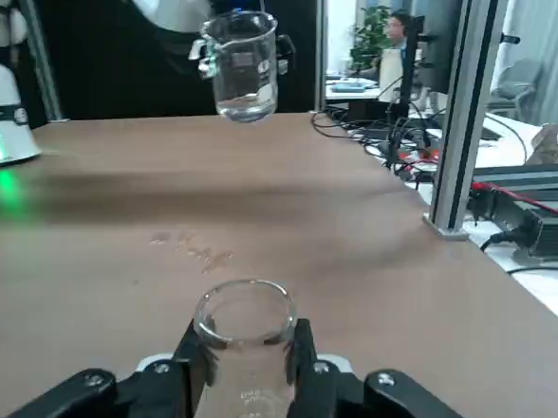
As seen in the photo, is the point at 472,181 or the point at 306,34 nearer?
the point at 472,181

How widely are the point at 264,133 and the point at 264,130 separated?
0.056 meters

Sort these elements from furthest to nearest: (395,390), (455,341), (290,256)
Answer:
(290,256) → (455,341) → (395,390)

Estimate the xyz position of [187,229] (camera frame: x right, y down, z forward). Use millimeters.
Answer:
(-149, 34, 597)

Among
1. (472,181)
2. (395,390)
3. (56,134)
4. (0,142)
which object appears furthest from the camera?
(56,134)

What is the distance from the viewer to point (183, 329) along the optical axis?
1.258 ft

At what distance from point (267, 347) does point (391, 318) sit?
0.305m

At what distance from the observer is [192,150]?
42.50 inches

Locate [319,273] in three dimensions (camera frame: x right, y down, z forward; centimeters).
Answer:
(5.2, 8.3, 47.8)

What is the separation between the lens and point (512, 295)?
433mm

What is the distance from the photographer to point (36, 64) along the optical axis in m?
1.457

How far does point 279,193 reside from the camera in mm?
743

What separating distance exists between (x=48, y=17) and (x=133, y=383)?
1.760m

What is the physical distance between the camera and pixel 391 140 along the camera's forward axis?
967 millimetres

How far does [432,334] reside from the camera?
0.375m

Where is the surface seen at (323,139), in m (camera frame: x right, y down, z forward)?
(0.140, -0.222, 1.175)

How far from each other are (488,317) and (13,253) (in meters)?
0.633

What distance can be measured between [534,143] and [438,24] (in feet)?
2.105

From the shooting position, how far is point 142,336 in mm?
372

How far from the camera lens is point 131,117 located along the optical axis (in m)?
1.585

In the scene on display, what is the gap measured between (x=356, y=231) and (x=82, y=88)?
1.445 meters

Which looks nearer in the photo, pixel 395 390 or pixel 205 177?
pixel 395 390

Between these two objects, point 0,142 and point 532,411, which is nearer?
point 532,411
